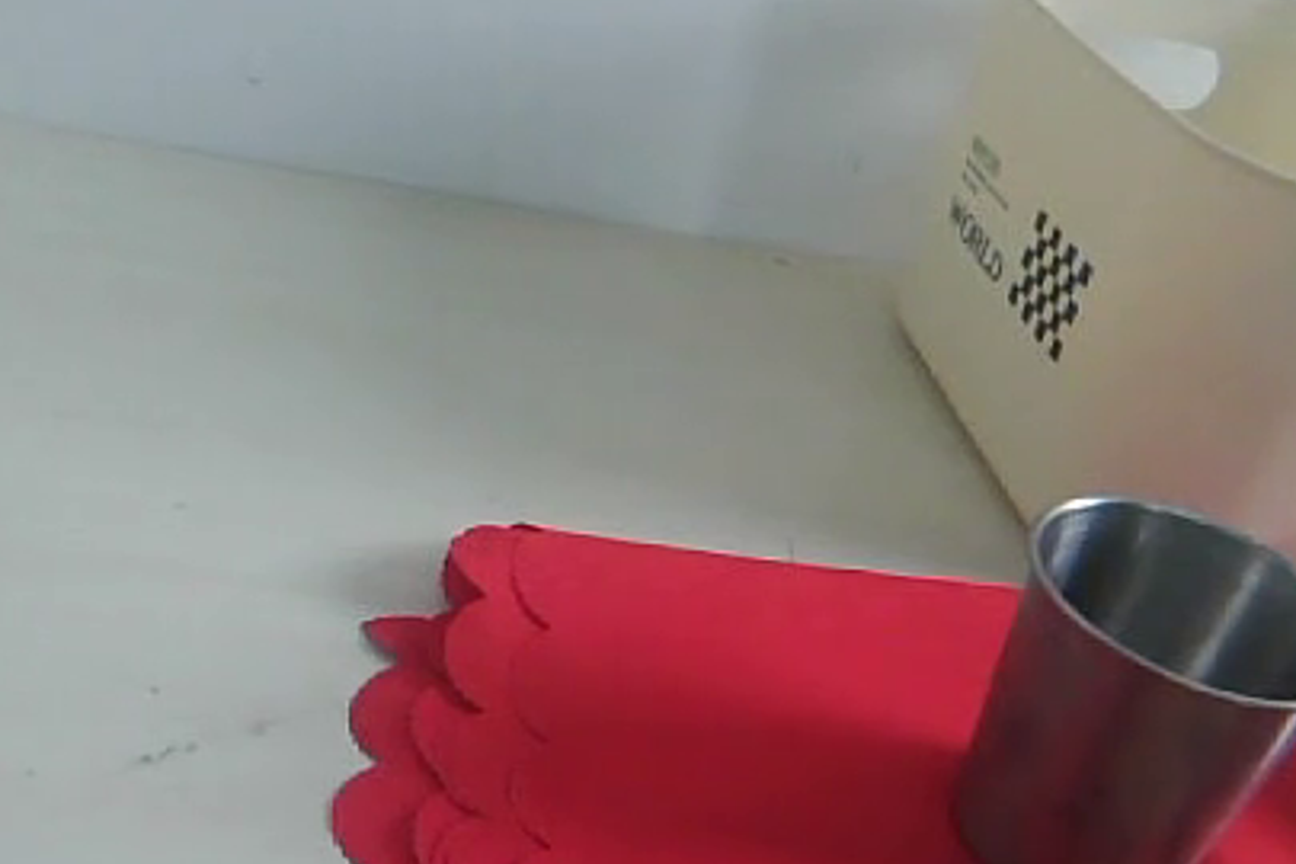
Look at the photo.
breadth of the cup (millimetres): 64
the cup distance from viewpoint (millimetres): 374
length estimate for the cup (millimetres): 98
